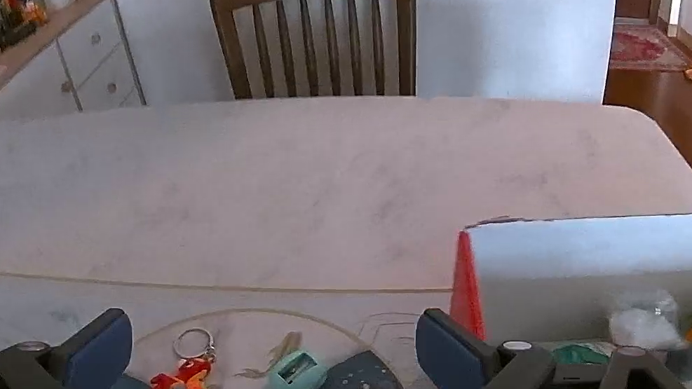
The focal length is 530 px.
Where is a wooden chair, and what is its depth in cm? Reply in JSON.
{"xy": [315, 32], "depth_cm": 118.0}
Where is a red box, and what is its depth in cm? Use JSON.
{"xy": [651, 250], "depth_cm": 26.1}
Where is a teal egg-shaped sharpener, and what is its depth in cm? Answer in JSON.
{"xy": [296, 376], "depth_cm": 32.6}
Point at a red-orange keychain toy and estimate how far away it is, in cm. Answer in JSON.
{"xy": [181, 387], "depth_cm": 33.0}
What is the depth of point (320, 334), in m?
0.367
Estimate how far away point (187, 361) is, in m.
0.353
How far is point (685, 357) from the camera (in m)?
0.238
